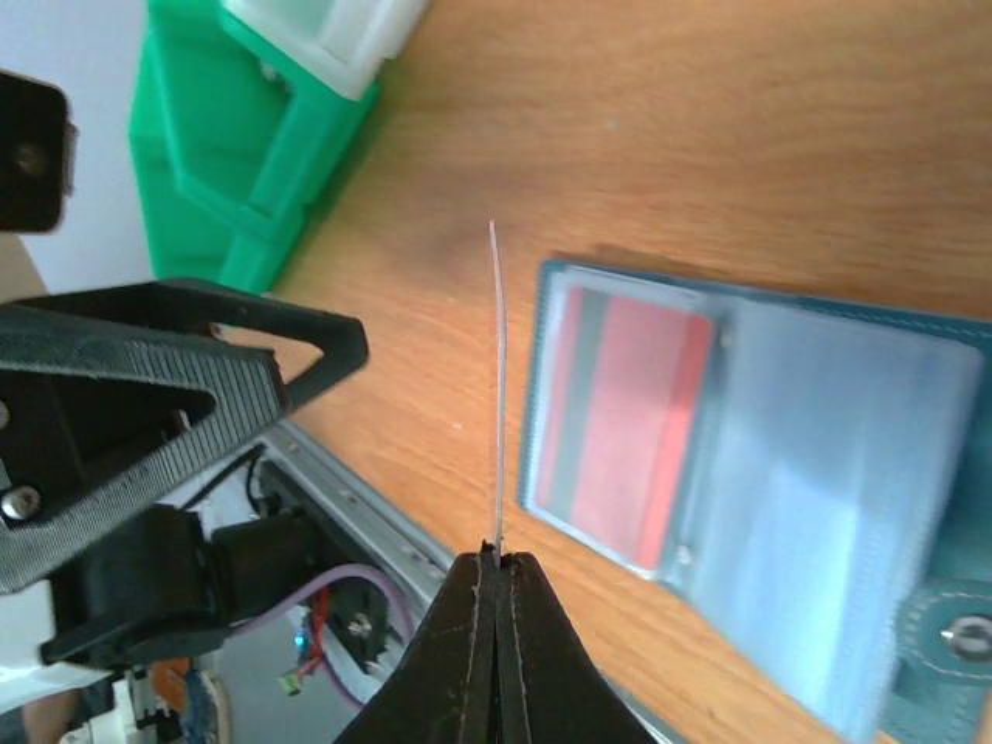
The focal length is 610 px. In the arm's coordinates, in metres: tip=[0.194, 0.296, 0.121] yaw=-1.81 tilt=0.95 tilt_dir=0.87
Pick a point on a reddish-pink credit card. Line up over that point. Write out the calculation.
Reddish-pink credit card: at (628, 371)
Going straight down, the gripper lands at: (784, 482)
Gap right in the picture ≈ -0.054 m
Gap up in the picture ≈ 0.025 m
Picture right, in the arm's axes = (cos(yaw), sin(yaw)) = (cos(-1.81), sin(-1.81)) = (-0.237, -0.972)
Picture up, in the arm's axes = (-sin(yaw), cos(yaw)) = (0.972, -0.237)
Move = gap right × picture right + gap up × picture up = -0.054 × (-0.237, -0.972) + 0.025 × (0.972, -0.237) = (0.037, 0.047) m
New position = tip + move = (0.194, 0.296) + (0.037, 0.047) = (0.231, 0.343) m
Distance to move = √(0.037² + 0.047²) = 0.060 m
Lined up to begin with (within 0.02 m)? 0.060 ≥ 0.02, so no
